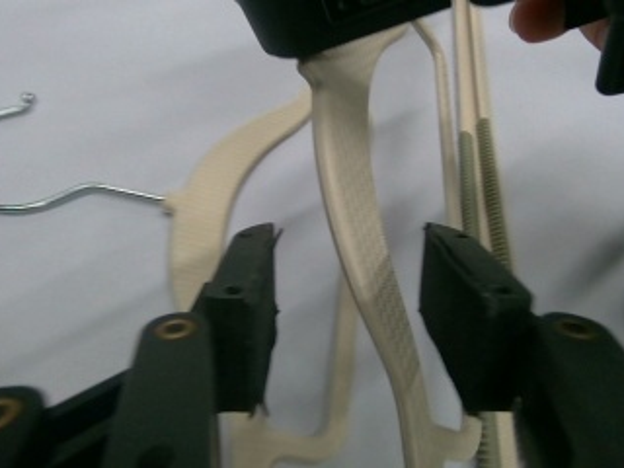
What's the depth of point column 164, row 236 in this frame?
15.0 cm
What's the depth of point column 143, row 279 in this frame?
14.1 cm
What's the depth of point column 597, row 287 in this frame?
18.2 cm
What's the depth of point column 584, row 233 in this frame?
19.6 cm
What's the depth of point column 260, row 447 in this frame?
12.4 cm
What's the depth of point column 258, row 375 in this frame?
7.8 cm
